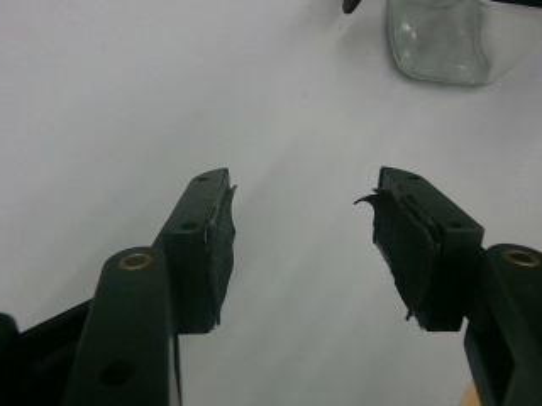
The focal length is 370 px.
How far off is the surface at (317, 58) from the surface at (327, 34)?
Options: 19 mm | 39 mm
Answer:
19 mm
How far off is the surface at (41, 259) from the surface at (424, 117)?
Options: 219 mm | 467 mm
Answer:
219 mm
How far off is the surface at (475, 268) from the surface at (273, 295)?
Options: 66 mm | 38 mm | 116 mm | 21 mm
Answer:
116 mm
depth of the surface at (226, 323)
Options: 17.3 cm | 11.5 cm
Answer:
17.3 cm
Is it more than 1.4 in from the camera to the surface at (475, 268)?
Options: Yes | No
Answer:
Yes
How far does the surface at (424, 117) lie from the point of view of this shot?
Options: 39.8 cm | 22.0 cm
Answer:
22.0 cm
